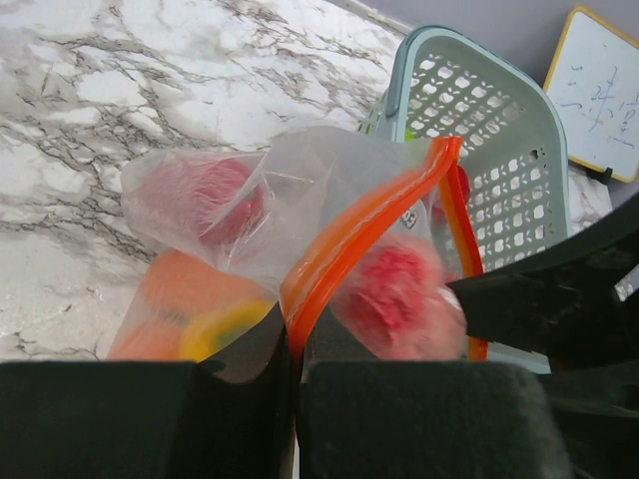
Operator: How far does the point at x=108, y=208 lie from the point of view of this shot? Measure in millimeters.
Robot: approximately 338 mm
Operator: Estimate the distance from the camera to the point at x=620, y=122. Measure in millimeters.
Robot: approximately 686 mm
Operator: Tell me the distance between the camera and the point at x=399, y=71. Measure in millimeters.
Robot: approximately 306 mm
Operator: Can you tell how far the point at x=347, y=120 is from the camera? Measure in millimeters.
Robot: approximately 495 mm
Operator: What's the distance to the point at x=514, y=166 from the camera position? Measure in millimeters.
Robot: approximately 416 mm
Operator: The point at x=94, y=342 — depth? Measure in millimeters.
Robot: approximately 303 mm
